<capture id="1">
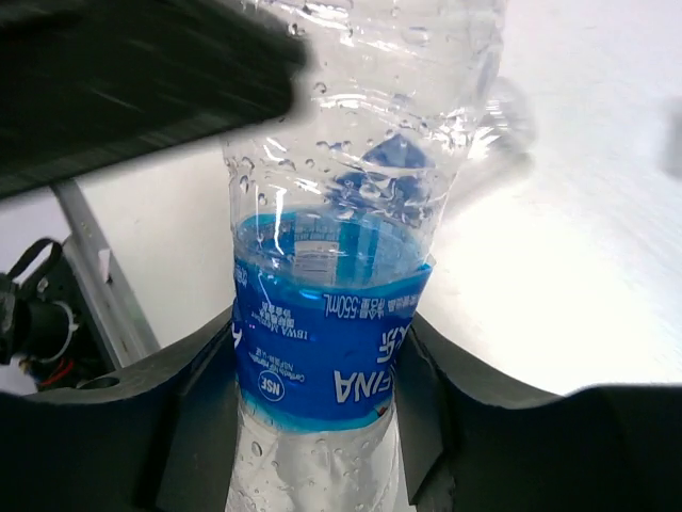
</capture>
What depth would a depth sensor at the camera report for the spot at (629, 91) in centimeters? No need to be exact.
33
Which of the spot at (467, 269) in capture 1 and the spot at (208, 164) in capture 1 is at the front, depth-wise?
spot at (467, 269) in capture 1
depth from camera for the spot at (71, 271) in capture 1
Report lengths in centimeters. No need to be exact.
49
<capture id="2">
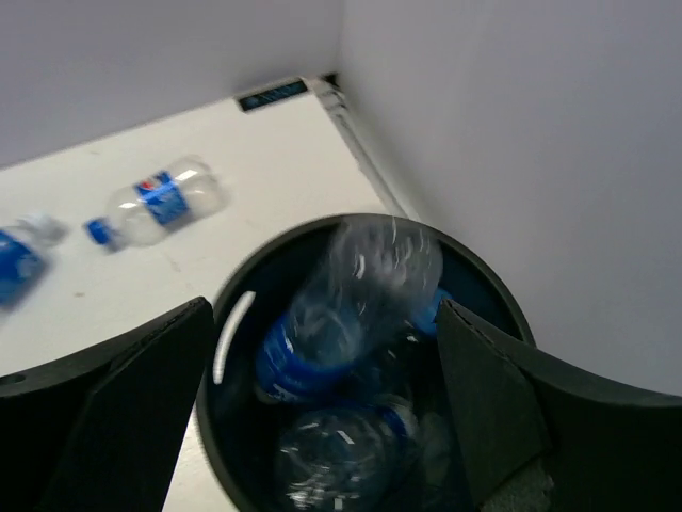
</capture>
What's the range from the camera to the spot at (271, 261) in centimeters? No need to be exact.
26
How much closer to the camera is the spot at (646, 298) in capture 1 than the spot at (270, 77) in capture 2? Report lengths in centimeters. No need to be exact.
33
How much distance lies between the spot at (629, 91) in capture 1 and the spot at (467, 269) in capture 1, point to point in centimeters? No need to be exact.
19
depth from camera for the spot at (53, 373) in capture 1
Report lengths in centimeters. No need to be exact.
46
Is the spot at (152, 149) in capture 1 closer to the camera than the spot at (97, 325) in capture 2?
Yes
